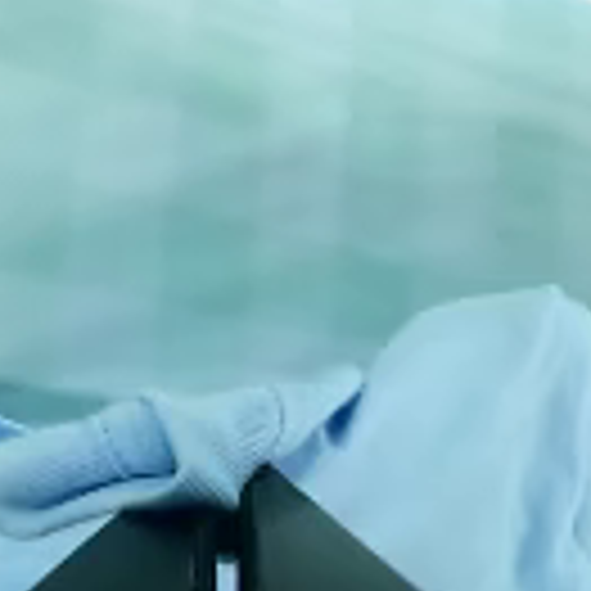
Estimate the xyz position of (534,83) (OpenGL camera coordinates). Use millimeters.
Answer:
(116, 103, -534)

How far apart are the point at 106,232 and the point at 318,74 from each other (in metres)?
0.125

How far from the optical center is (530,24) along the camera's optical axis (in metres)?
0.540

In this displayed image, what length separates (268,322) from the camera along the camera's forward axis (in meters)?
0.444

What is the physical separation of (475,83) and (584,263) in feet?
0.331

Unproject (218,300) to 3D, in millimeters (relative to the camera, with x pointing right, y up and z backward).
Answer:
(-31, -2, -436)

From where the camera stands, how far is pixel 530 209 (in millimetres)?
519

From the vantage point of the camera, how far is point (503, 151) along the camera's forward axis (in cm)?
51.8

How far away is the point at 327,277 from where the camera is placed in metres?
0.461

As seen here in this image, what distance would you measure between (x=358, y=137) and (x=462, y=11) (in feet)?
0.305

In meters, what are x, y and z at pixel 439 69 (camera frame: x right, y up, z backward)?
(0.067, 0.105, -0.510)

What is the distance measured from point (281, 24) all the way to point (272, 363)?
5.89 inches

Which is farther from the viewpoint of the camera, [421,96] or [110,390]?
[421,96]

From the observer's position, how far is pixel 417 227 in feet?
1.598

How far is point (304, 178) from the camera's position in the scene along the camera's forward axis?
1.527 ft

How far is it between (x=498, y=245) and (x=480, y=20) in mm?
111

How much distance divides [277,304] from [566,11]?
23.0 cm

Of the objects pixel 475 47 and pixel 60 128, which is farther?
pixel 475 47

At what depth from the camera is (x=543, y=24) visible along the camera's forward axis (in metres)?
0.544

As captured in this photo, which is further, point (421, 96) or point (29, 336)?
point (421, 96)

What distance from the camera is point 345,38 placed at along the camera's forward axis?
0.489 meters
